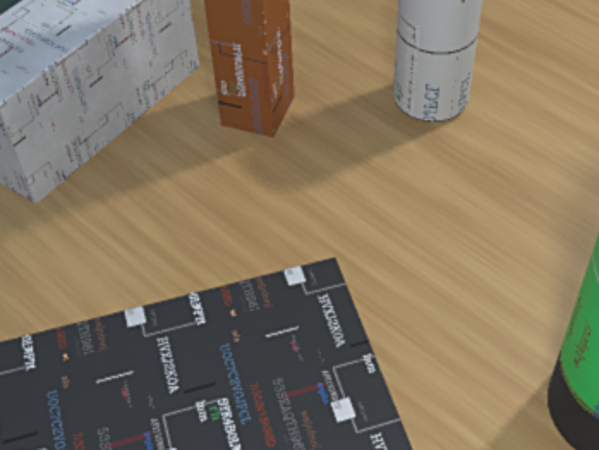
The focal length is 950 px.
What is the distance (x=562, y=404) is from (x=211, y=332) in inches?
7.66

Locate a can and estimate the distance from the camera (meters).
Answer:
(438, 14), 0.578 meters

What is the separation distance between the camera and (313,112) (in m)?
0.66

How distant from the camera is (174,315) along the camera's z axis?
1.782ft

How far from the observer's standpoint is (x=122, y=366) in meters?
0.52

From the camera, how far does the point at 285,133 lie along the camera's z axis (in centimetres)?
65.0

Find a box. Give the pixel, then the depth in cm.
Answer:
(69, 67), 58.4 cm

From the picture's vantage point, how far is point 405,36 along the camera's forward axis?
60.6cm

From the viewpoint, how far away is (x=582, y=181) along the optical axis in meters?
0.61

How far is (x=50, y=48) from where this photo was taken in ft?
1.91

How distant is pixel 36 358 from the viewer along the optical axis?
0.53 metres

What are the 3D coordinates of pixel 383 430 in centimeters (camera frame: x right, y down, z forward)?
(4.4, 10.7, 49.1)

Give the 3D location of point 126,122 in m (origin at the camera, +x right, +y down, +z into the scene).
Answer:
(-0.116, -0.069, 0.653)
